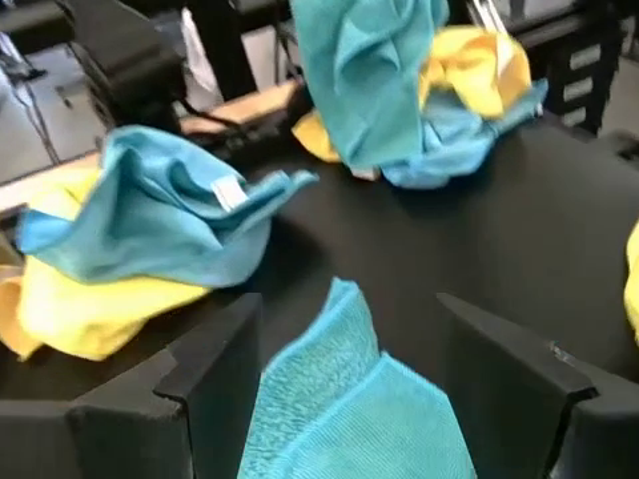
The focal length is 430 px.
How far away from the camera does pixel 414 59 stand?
1.304 feet

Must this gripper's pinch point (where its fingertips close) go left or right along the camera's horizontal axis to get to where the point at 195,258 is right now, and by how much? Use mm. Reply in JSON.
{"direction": "left", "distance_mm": 103}

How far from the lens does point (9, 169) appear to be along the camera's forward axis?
2.590 metres

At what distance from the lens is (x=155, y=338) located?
12.72 inches

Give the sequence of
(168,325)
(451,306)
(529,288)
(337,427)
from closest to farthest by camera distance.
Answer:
(451,306) → (337,427) → (529,288) → (168,325)

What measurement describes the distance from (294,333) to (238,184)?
137mm

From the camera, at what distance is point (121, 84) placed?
0.378 metres

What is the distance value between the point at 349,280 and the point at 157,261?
14.7cm

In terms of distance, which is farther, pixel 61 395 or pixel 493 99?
pixel 493 99

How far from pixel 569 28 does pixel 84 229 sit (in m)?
0.583

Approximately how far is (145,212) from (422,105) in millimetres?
268

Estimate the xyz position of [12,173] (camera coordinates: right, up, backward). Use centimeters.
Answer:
(-184.8, 39.7, -255.0)

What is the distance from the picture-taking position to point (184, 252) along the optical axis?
32.9 cm

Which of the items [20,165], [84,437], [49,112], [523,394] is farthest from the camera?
[49,112]

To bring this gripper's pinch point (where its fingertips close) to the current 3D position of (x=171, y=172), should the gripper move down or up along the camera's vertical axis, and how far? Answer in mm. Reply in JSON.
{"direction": "up", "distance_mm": 73}

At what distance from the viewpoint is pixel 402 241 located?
0.345 metres

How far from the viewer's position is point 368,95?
410mm

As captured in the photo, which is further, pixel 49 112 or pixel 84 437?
pixel 49 112

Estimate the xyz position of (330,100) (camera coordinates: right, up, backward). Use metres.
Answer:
(0.011, 0.135, -0.420)

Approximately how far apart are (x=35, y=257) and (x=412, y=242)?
0.901 ft

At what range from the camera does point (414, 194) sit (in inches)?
15.08

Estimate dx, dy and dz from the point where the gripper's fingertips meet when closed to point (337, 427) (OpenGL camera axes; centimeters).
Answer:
(0.2, -8.6, -13.1)

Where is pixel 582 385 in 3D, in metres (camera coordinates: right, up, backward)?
(0.038, -0.021, -0.062)

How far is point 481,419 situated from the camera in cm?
8.4

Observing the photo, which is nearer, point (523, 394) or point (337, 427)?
point (523, 394)

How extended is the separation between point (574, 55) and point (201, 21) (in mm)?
609

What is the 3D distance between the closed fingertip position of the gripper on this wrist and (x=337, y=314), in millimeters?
174
